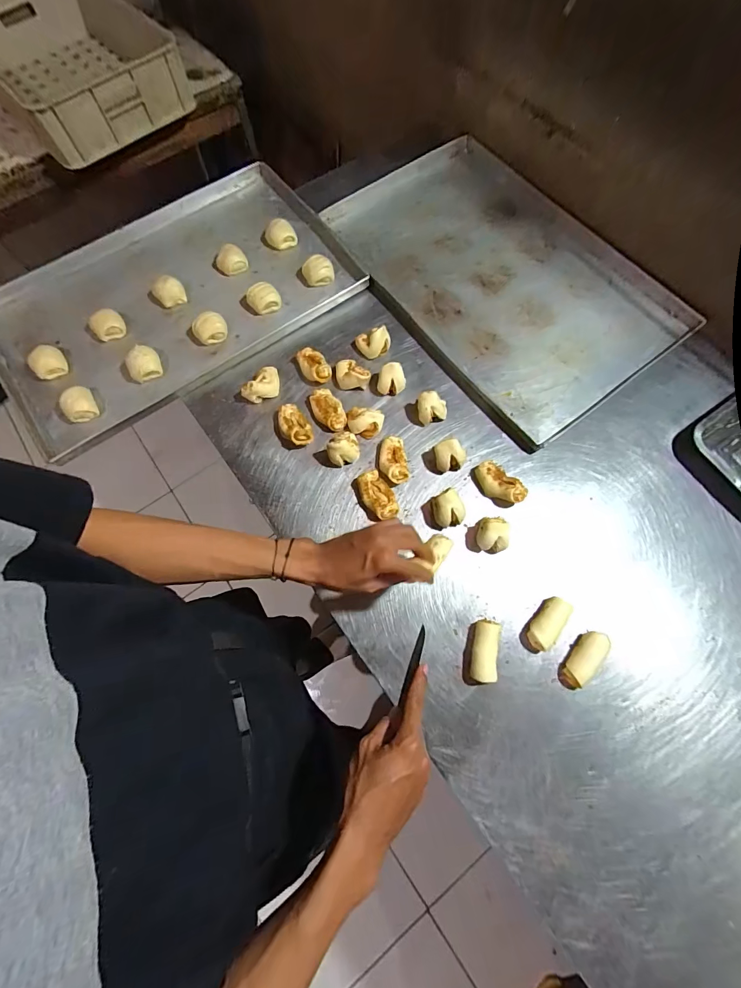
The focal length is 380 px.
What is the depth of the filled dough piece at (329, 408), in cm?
70.3
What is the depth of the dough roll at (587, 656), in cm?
56.3
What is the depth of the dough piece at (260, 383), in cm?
72.8
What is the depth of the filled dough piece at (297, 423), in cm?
69.7
